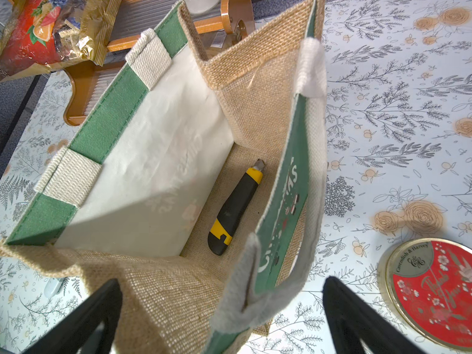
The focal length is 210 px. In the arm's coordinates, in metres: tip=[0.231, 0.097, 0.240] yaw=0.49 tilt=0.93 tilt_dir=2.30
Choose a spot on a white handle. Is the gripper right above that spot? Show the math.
White handle: pixel (243, 289)
Where the gripper would land: (221, 289)
Gap right in the picture ≈ 0.011 m
Gap up in the picture ≈ 0.000 m
Picture right, in the arm's axes = (cos(yaw), sin(yaw)) = (cos(0.49), sin(0.49)) = (0.882, 0.471)
Picture up, in the arm's axes = (-sin(yaw), cos(yaw)) = (-0.471, 0.882)
Move = gap right × picture right + gap up × picture up = 0.011 × (0.882, 0.471) + 0.000 × (-0.471, 0.882) = (0.010, 0.005) m
Target = tip + move = (0.231, 0.097) + (0.010, 0.005) = (0.241, 0.102) m
Length of the move = √(0.010² + 0.005²) = 0.011 m
Lined up (within 0.02 m)? 0.011 < 0.02, so yes
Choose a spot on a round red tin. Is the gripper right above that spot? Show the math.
Round red tin: pixel (446, 292)
Where the gripper would land: (221, 289)
Gap right in the picture ≈ 0.184 m
Gap up in the picture ≈ -0.010 m
Picture right, in the arm's axes = (cos(yaw), sin(yaw)) = (cos(0.49), sin(0.49)) = (0.882, 0.471)
Picture up, in the arm's axes = (-sin(yaw), cos(yaw)) = (-0.471, 0.882)
Move = gap right × picture right + gap up × picture up = 0.184 × (0.882, 0.471) + (-0.010) × (-0.471, 0.882) = (0.167, 0.078) m
Target = tip + move = (0.231, 0.097) + (0.167, 0.078) = (0.398, 0.175) m
Length of the move = √(0.167² + 0.078²) = 0.184 m
Lined up (within 0.02 m)? 0.184 ≥ 0.02, so no
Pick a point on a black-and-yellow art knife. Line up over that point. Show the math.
Black-and-yellow art knife: pixel (236, 206)
Where the gripper would land: (221, 289)
Gap right in the picture ≈ -0.045 m (measured parallel to the ground, though from here the point appears right of the landing spot)
Gap up in the picture ≈ 0.101 m
Picture right, in the arm's axes = (cos(yaw), sin(yaw)) = (cos(0.49), sin(0.49)) = (0.882, 0.471)
Picture up, in the arm's axes = (-sin(yaw), cos(yaw)) = (-0.471, 0.882)
Move = gap right × picture right + gap up × picture up = -0.045 × (0.882, 0.471) + 0.101 × (-0.471, 0.882) = (-0.087, 0.068) m
Target = tip + move = (0.231, 0.097) + (-0.087, 0.068) = (0.144, 0.165) m
Length of the move = √((-0.087)² + 0.068²) = 0.110 m
Lined up to begin with (within 0.02 m)? 0.110 ≥ 0.02, so no
